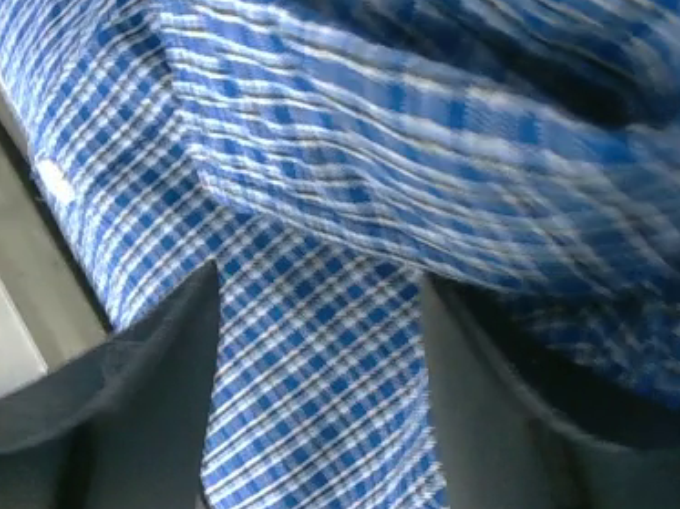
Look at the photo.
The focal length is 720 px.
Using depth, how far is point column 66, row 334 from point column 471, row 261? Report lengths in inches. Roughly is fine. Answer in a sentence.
The 3D distance between point column 66, row 334 and point column 471, row 261 comes to 13 inches.
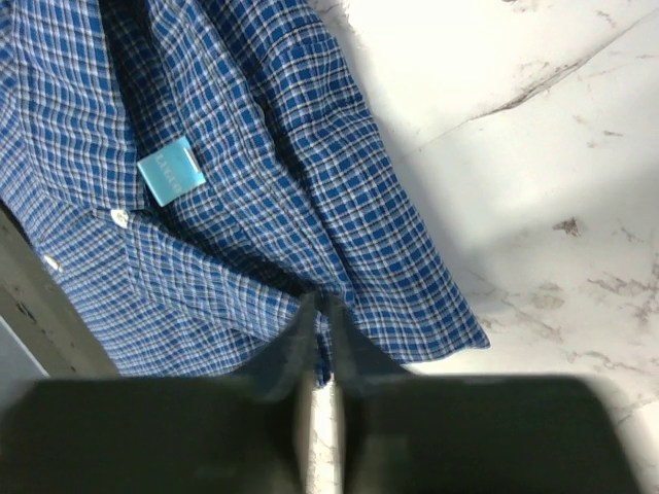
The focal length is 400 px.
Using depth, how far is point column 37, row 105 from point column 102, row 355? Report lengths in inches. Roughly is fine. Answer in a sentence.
The 3D distance between point column 37, row 105 and point column 102, row 355 comes to 10 inches.
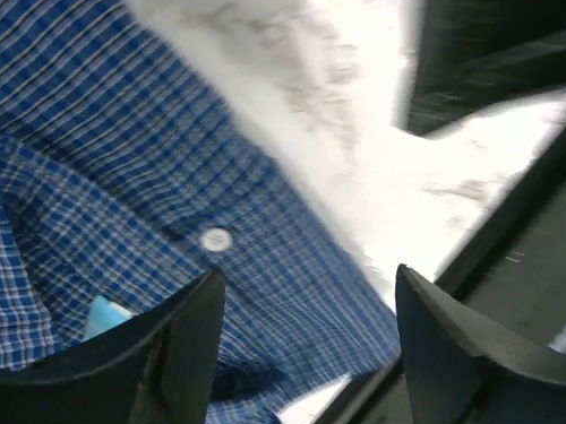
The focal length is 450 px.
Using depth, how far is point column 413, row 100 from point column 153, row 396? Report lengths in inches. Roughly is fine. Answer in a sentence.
The 3D distance between point column 413, row 100 and point column 153, row 396 comes to 4 inches.
